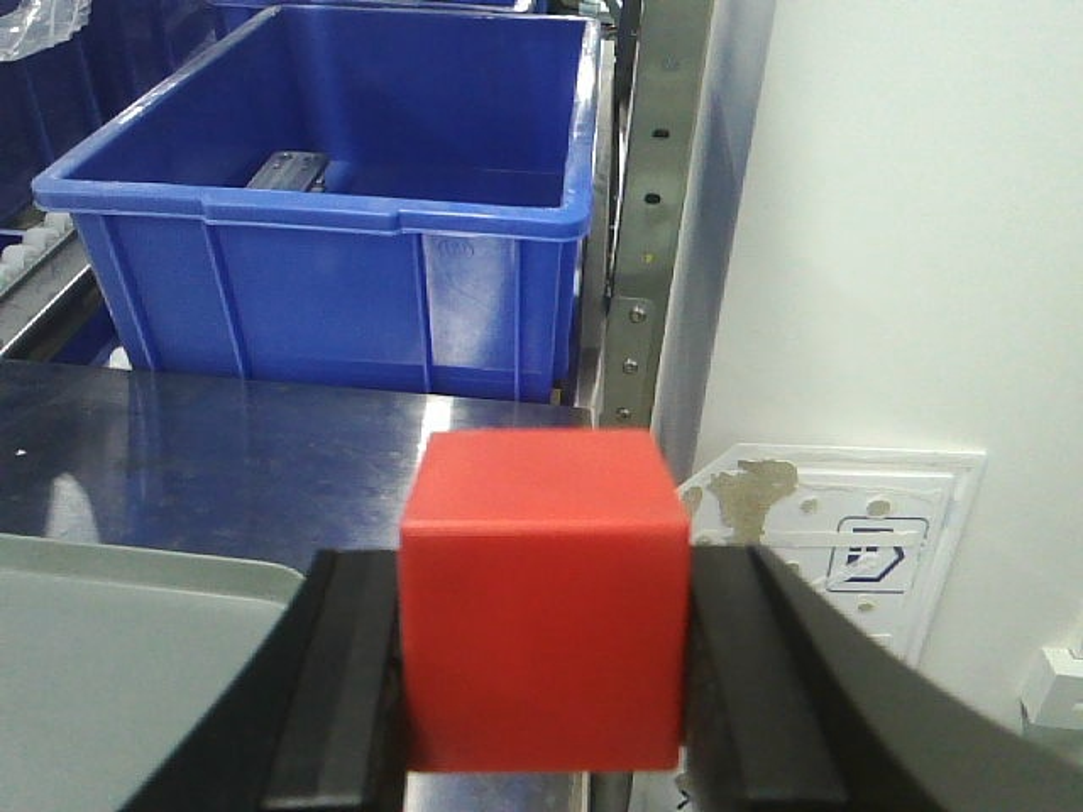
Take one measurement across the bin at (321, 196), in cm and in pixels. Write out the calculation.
Actual size ~ 34.1 cm
Opposite edges: (36, 183), (589, 210)
Size in the image = sqrt((589 - 36)**2 + (210 - 183)**2) = 554 px
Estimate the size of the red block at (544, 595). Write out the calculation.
Actual size ~ 4.4 cm
Opposite edges: (544, 430), (544, 770)
Size in the image = 770 - 430 = 340 px
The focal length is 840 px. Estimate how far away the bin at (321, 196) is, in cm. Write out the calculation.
Distance from the camera = focal length * actual size / size in the image = 840 * 34.1 / 554 = 51.7 cm
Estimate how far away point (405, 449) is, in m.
0.524
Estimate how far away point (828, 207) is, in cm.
72.5
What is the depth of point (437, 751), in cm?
10.3
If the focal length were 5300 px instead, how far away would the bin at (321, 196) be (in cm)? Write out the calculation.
Distance from the camera = focal length * actual size / size in the image = 5300 * 34.1 / 554 = 326.2 cm
